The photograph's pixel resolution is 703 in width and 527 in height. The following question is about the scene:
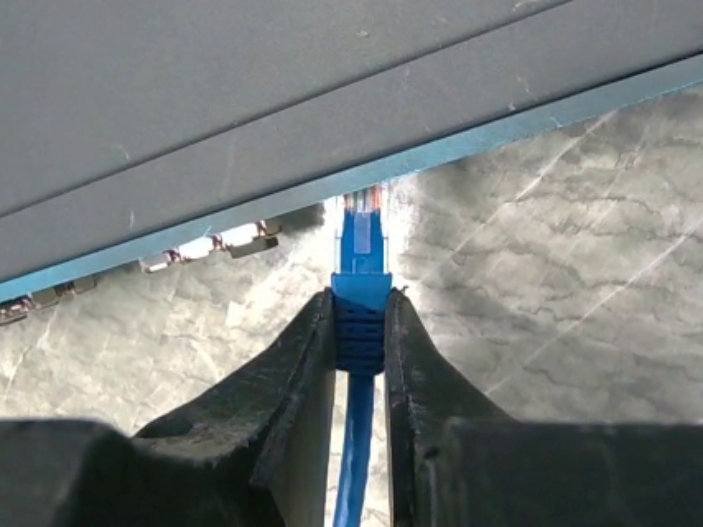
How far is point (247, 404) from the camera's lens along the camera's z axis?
0.085 meters

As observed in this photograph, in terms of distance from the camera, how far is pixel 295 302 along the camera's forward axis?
7.59 inches

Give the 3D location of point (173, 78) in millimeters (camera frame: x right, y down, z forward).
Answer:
(-39, -40, 140)

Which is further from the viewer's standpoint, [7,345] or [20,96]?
[7,345]

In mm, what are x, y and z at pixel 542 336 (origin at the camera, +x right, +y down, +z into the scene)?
(50, 19, 169)

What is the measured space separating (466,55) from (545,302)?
75mm

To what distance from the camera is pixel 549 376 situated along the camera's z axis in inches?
6.73

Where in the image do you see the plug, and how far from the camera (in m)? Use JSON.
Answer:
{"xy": [363, 251], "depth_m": 0.143}

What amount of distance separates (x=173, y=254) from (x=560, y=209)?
0.335ft

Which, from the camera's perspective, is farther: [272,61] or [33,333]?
[33,333]

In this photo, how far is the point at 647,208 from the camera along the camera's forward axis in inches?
5.99

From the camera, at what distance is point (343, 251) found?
144 mm

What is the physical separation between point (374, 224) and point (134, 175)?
56 mm

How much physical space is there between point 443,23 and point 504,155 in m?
0.052

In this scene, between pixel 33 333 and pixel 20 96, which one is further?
pixel 33 333

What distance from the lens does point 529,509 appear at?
0.031 meters

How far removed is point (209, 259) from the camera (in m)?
0.200

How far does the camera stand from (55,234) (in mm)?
162
